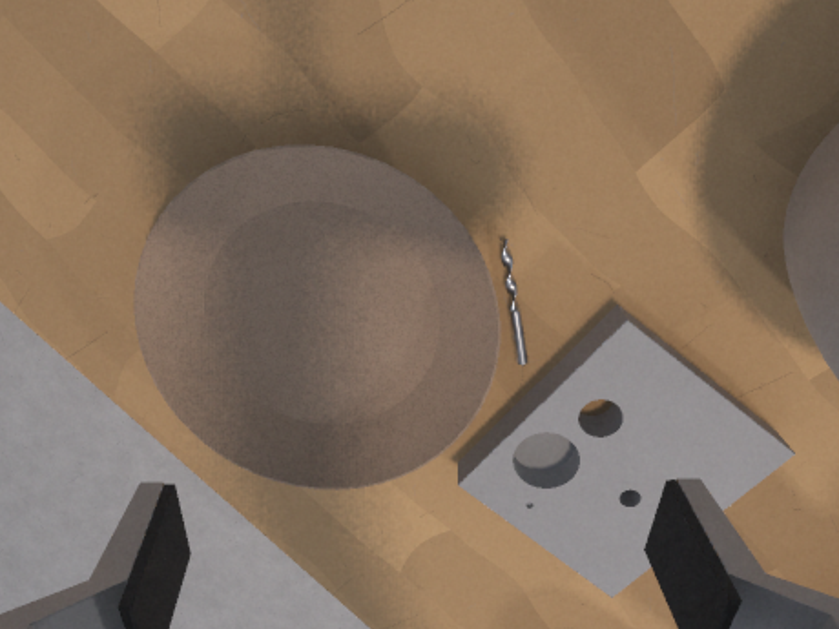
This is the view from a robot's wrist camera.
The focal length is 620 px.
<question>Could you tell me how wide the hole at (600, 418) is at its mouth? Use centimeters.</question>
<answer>roughly 2.4 cm</answer>
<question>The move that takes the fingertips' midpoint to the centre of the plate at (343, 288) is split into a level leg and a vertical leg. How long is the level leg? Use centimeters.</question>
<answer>roughly 8.2 cm</answer>
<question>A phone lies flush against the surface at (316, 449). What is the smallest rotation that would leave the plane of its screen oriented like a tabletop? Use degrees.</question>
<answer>roughly 31°</answer>
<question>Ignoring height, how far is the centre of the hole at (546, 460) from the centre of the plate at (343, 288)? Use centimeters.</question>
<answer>roughly 15.2 cm</answer>
